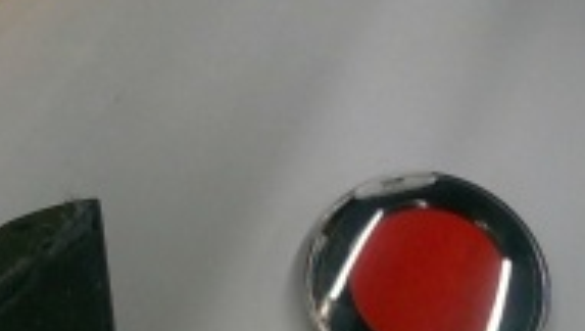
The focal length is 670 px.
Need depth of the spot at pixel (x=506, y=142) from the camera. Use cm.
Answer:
20.2 cm
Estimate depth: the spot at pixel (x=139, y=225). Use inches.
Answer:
7.5 in
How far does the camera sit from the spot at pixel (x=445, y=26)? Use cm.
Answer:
23.2 cm
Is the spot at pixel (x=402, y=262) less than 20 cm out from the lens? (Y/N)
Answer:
Y
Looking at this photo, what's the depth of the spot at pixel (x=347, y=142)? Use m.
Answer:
0.204 m
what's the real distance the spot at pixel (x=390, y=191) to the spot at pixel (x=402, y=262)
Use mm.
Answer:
21 mm
